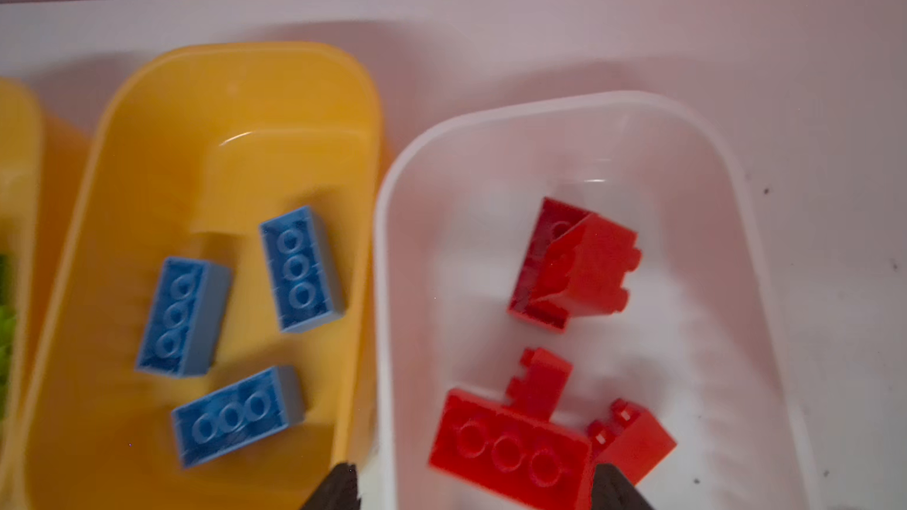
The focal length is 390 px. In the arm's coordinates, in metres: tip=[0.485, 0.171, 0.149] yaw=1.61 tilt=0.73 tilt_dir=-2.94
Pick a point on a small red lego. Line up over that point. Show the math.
Small red lego: pixel (518, 457)
Where the gripper would land: (490, 432)
Offset right in the picture ≈ 0.012 m
Offset up in the picture ≈ -0.008 m
Picture right, in the arm's axes = (cos(yaw), sin(yaw)) = (cos(1.61), sin(1.61)) = (-0.039, 0.999)
Picture up, in the arm's axes = (-sin(yaw), cos(yaw)) = (-0.999, -0.039)
Move = offset right × picture right + offset up × picture up = 0.012 × (-0.039, 0.999) + (-0.008) × (-0.999, -0.039) = (0.008, 0.012) m
New position = tip + move = (0.485, 0.171) + (0.008, 0.012) = (0.493, 0.183) m
Distance to move = √(0.008² + 0.012²) = 0.014 m
Lined up before moving (within 0.02 m)? 0.014 < 0.02, so yes
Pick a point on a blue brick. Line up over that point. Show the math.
Blue brick: pixel (249, 410)
Where the gripper would land: (490, 432)
Offset right in the picture ≈ -0.132 m
Offset up in the picture ≈ 0.005 m
Picture right, in the arm's axes = (cos(yaw), sin(yaw)) = (cos(1.61), sin(1.61)) = (-0.039, 0.999)
Picture up, in the arm's axes = (-sin(yaw), cos(yaw)) = (-0.999, -0.039)
Move = offset right × picture right + offset up × picture up = -0.132 × (-0.039, 0.999) + 0.005 × (-0.999, -0.039) = (0.000, -0.132) m
New position = tip + move = (0.485, 0.171) + (0.000, -0.132) = (0.485, 0.039) m
Distance to move = √(0.000² + (-0.132)²) = 0.132 m
Lined up before moving (within 0.02 m)? 0.132 ≥ 0.02, so no
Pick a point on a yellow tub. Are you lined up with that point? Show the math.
Yellow tub: pixel (238, 134)
Where the gripper would land: (490, 432)
Offset right in the picture ≈ -0.173 m
Offset up in the picture ≈ 0.171 m
Picture right, in the arm's axes = (cos(yaw), sin(yaw)) = (cos(1.61), sin(1.61)) = (-0.039, 0.999)
Picture up, in the arm's axes = (-sin(yaw), cos(yaw)) = (-0.999, -0.039)
Move = offset right × picture right + offset up × picture up = -0.173 × (-0.039, 0.999) + 0.171 × (-0.999, -0.039) = (-0.164, -0.179) m
New position = tip + move = (0.485, 0.171) + (-0.164, -0.179) = (0.321, -0.008) m
Distance to move = √((-0.164)² + (-0.179)²) = 0.243 m
Lined up (within 0.02 m)? 0.243 ≥ 0.02, so no
